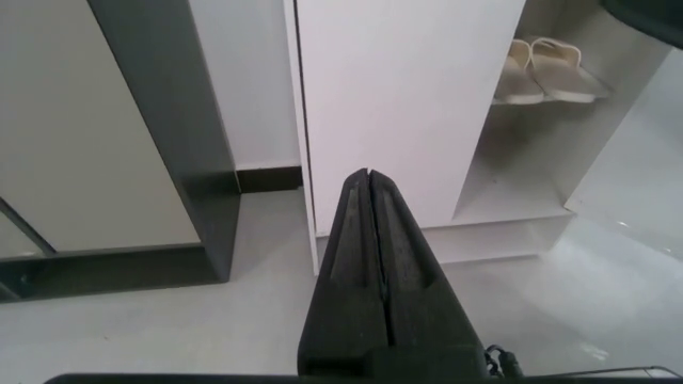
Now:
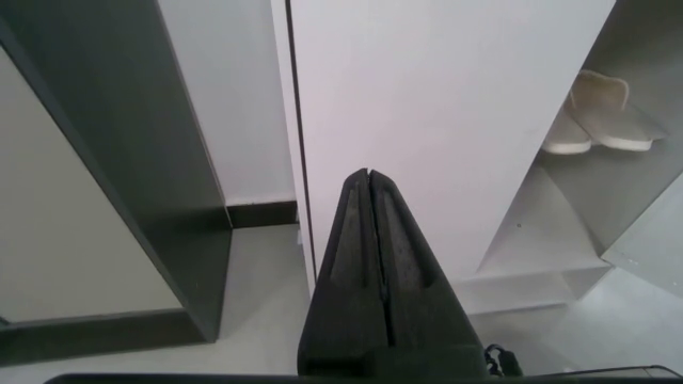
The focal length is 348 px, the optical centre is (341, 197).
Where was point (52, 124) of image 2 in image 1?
[112, 64]
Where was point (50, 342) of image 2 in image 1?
[85, 280]
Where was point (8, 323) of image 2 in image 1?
[55, 252]
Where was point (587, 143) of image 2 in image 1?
[540, 95]
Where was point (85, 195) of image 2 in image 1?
[130, 128]
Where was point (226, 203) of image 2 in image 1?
[236, 167]
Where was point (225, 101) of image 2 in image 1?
[237, 72]
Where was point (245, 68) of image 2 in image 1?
[255, 42]
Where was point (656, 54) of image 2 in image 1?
[602, 25]
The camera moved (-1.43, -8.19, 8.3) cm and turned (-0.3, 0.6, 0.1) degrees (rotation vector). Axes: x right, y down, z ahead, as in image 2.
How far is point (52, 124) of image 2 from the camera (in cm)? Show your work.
Match in image 1: (112, 64)
Lens distortion: small
With the camera's turn undone = (112, 64) rotated by (0.3, -0.6, -0.1) degrees = (106, 61)
Parallax in y = 61 − 124 = -63 px
Pixels from centre = 61 − 197 = -136 px
Depth = (focal length × move down − pixels from centre × move ahead) / parallax = (348 × (-8.19) − (-136) × 8.3) / (-63) = (-2850.12 − (-1128.8)) / (-63) = -1721.32 / (-63) = 27.3 cm
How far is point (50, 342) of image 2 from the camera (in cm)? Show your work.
Match in image 1: (85, 280)
Lens distortion: small
With the camera's turn undone = (85, 280) rotated by (0.3, -0.6, -0.1) degrees = (80, 279)
Parallax in y = 279 − 342 = -63 px
Pixels from centre = 279 − 197 = 82 px
Depth = (focal length × move down − pixels from centre × move ahead) / parallax = (348 × (-8.19) − 82 × 8.3) / (-63) = (-2850.12 − 680.6) / (-63) = -3530.72 / (-63) = 56.0 cm
